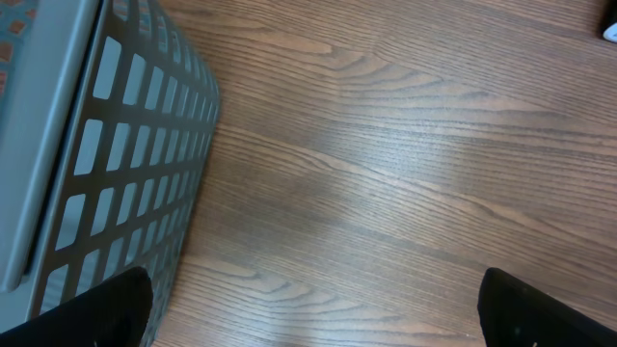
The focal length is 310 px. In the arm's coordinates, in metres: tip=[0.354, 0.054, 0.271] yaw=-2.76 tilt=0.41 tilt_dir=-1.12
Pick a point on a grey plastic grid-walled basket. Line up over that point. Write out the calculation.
Grey plastic grid-walled basket: at (138, 129)
Going straight down, the gripper lands at: (316, 192)
Error right in the picture ≈ -0.101 m
Error up in the picture ≈ 0.055 m
Picture right, in the arm's axes = (cos(yaw), sin(yaw)) = (cos(-2.76), sin(-2.76)) = (-0.928, -0.372)
Picture up, in the arm's axes = (-sin(yaw), cos(yaw)) = (0.372, -0.928)
Move = error right × picture right + error up × picture up = -0.101 × (-0.928, -0.372) + 0.055 × (0.372, -0.928) = (0.114, -0.013) m
New position = tip + move = (0.354, 0.054) + (0.114, -0.013) = (0.468, 0.041) m
Length of the move = √(0.114² + (-0.013)²) = 0.115 m
Lined up to begin with (within 0.02 m)? 0.115 ≥ 0.02, so no
